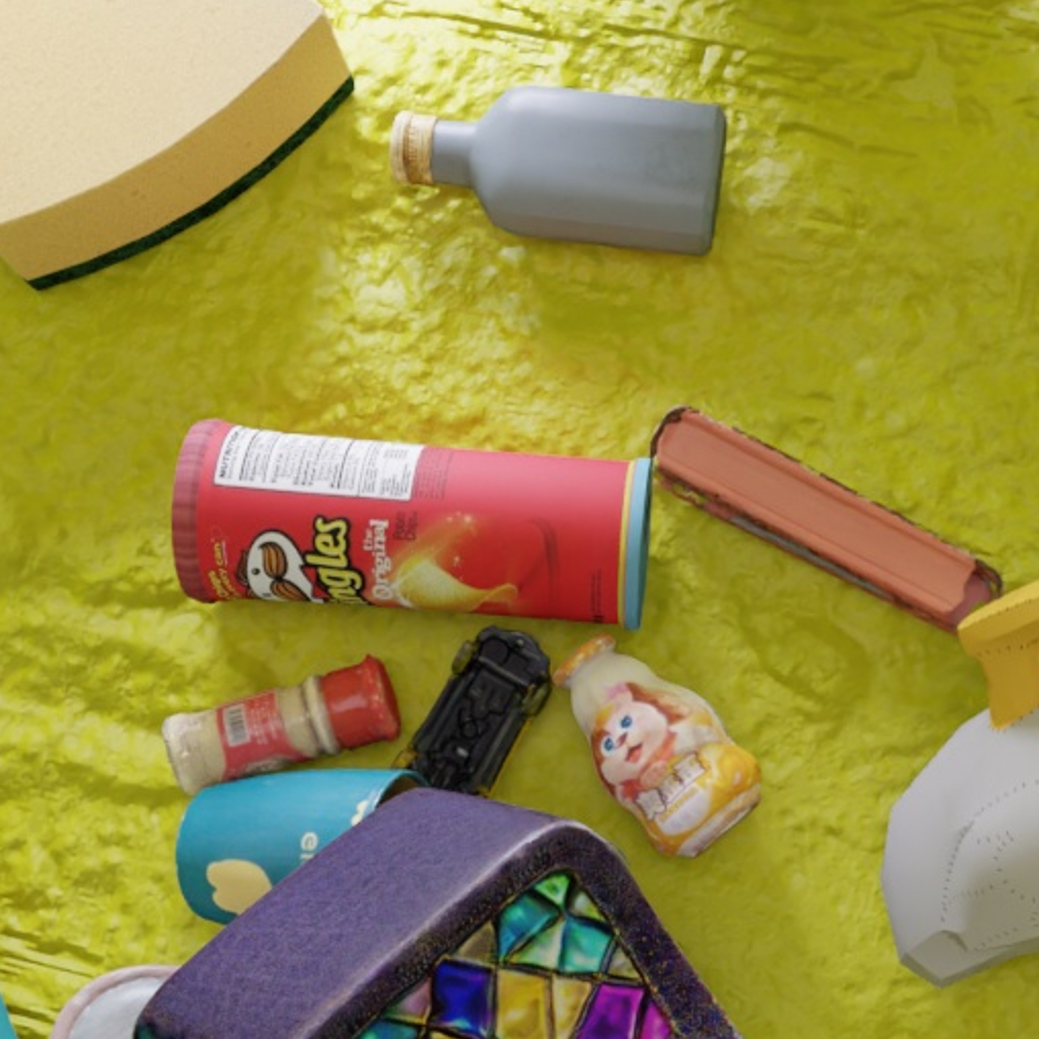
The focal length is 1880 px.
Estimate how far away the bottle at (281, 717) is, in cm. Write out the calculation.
Edges: (168, 760), (394, 693)
Real span parallel to the image plane ≈ 11.2 cm
Span in pixels = √((394 − 168)² + (760 − 693)²) = 236 px
Distance from the camera = focal length × real span ÷ span in pixels = 1880 × 11.2 ÷ 236 = 89.2 cm
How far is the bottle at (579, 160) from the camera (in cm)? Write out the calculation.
Edges: (390, 143), (721, 183)
Real span parallel to the image plane ≈ 16.4 cm
Span in pixels = √((721 − 390)² + (183 − 143)²) = 333 px
Distance from the camera = focal length × real span ÷ span in pixels = 1880 × 16.4 ÷ 333 = 92.6 cm
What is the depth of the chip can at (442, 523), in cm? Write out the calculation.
Edges: (172, 508), (648, 538)
Real span parallel to the image plane ≈ 22.5 cm
Span in pixels = √((648 − 172)² + (538 − 508)²) = 477 px
Distance from the camera = focal length × real span ÷ span in pixels = 1880 × 22.5 ÷ 477 = 88.7 cm
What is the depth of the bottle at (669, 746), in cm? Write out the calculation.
Edges: (574, 651), (730, 829)
Real span parallel to the image plane ≈ 11.0 cm
Span in pixels = √((730 − 574)² + (829 − 651)²) = 237 px
Distance from the camera = focal length × real span ÷ span in pixels = 1880 × 11.0 ÷ 237 = 87.3 cm
